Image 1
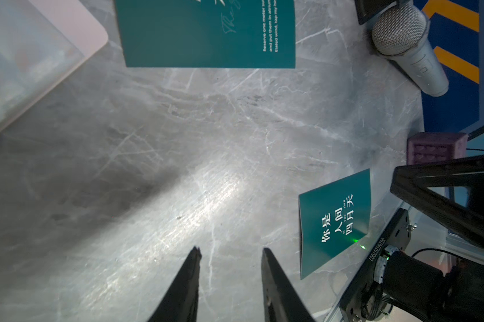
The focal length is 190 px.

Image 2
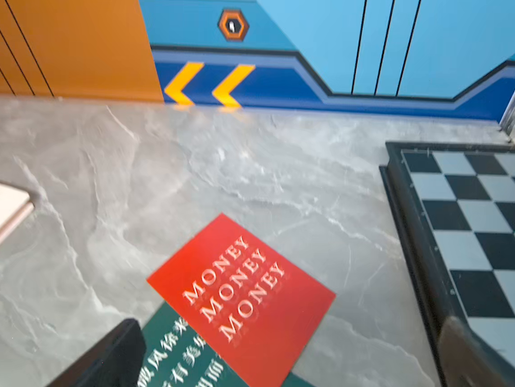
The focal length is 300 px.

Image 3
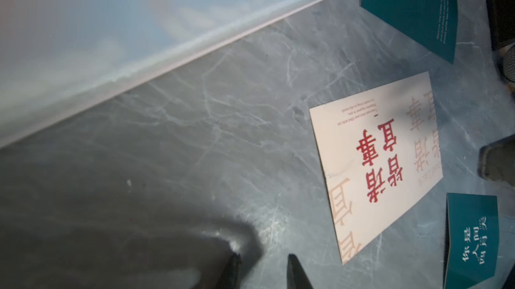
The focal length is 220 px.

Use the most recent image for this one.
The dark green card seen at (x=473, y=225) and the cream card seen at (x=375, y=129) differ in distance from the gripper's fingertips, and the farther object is the dark green card.
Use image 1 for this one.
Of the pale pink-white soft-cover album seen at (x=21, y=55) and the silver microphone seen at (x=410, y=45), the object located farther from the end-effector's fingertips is the silver microphone.
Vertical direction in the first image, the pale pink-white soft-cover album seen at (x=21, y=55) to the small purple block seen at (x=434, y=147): down.
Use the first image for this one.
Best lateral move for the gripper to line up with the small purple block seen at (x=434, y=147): right.
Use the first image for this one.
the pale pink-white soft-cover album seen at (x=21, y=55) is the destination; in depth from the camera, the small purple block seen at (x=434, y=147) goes closer
